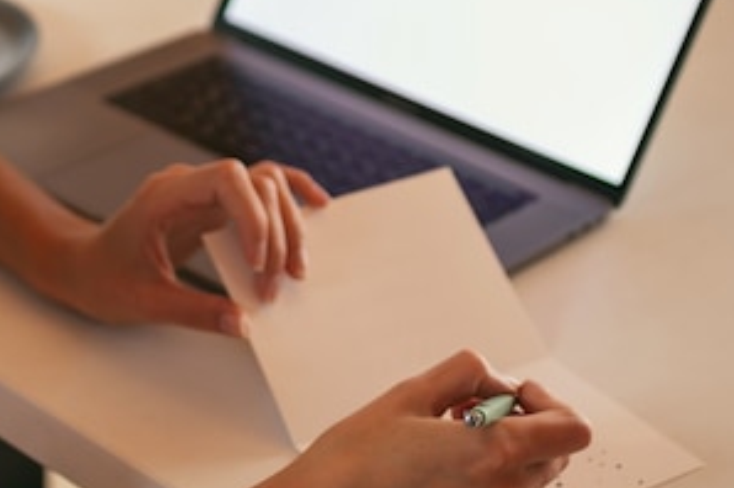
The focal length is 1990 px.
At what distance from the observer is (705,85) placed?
1481 millimetres

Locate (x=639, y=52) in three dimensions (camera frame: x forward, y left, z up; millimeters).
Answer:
(1301, -176, 124)

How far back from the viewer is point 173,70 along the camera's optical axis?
1.43 m

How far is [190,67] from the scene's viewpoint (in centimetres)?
144

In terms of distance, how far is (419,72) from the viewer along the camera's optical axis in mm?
1396

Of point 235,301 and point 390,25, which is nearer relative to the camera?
point 235,301

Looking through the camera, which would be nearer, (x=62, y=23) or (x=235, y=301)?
(x=235, y=301)

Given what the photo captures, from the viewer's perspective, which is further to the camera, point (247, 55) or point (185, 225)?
point (247, 55)

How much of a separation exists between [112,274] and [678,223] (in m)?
0.38

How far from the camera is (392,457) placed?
0.95 meters

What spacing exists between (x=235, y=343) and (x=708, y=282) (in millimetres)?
295

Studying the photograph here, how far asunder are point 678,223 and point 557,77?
130 mm

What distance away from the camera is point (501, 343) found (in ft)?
3.67

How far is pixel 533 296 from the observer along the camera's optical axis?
1.19m

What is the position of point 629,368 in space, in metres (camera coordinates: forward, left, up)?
(1.13, -0.15, -0.07)

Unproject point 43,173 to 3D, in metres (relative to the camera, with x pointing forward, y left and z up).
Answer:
(1.30, 0.21, 0.05)

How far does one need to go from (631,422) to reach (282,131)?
1.29 ft

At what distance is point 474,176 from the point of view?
1.31m

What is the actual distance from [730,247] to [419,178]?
0.68 feet

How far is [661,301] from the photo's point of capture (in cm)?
120

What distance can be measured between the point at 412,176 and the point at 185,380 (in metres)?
0.26
